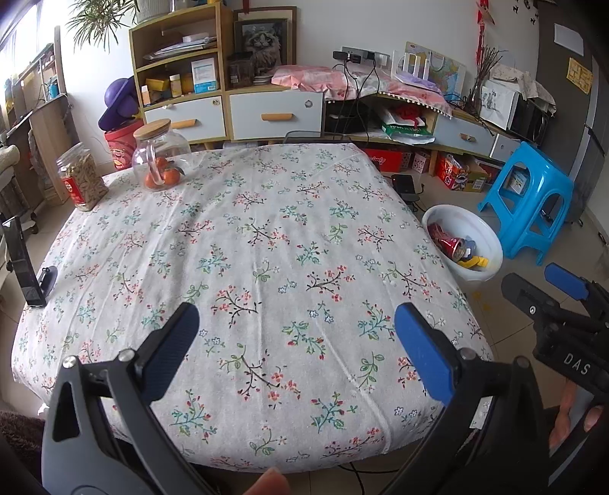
In camera coordinates, the surface at (x=194, y=223) has a depth of 35 cm.
From the look of it, the surface at (x=225, y=399) is 18 cm from the camera.
The distance between the lens and the surface at (x=308, y=376) is 20 cm.
